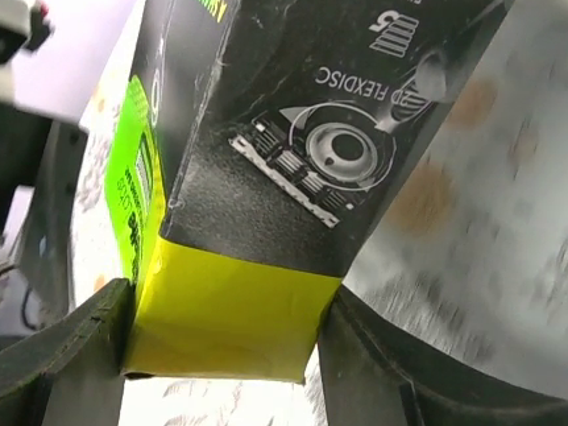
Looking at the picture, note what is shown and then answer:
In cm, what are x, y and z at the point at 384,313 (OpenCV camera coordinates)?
(3.9, 3.9, 20.5)

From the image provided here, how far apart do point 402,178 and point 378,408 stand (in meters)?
0.05

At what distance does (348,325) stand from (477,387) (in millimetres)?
37

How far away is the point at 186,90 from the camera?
11.2 cm

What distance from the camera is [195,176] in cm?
10.4

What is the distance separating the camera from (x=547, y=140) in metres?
0.17

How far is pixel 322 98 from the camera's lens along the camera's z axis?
0.328 ft

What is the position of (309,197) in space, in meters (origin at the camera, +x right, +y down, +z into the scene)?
(0.005, -0.003, 0.109)

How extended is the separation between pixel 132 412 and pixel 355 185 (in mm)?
307

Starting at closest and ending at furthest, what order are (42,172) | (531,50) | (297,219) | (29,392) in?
(29,392), (297,219), (531,50), (42,172)

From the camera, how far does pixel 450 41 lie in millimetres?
99

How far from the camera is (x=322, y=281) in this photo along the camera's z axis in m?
0.12

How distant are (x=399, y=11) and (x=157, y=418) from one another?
0.30 metres

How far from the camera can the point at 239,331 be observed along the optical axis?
4.81 inches

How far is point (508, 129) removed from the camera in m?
0.18

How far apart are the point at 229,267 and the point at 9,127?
0.794 ft

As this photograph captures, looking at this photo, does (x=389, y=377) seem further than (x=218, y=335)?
No

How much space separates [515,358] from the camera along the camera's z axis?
164mm

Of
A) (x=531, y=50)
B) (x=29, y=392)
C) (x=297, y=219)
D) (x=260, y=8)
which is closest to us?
(x=29, y=392)

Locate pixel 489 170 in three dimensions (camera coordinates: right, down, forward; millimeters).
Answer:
(70, -14, 184)

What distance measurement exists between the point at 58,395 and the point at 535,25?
0.18 metres

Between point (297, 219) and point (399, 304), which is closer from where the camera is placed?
point (297, 219)

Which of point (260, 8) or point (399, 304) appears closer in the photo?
point (260, 8)
